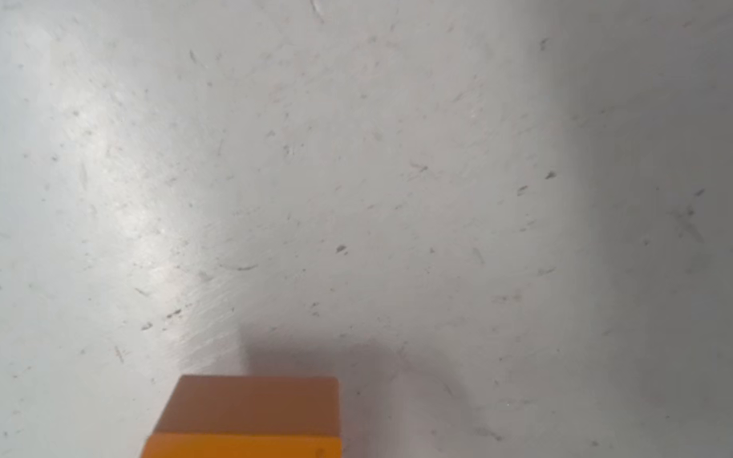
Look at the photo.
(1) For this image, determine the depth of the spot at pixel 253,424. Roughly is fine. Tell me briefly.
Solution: Close to 88 mm.
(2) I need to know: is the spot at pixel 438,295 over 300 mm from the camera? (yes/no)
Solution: No
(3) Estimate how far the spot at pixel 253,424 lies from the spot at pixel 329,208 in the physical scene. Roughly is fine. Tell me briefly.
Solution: Estimated: 46 mm.
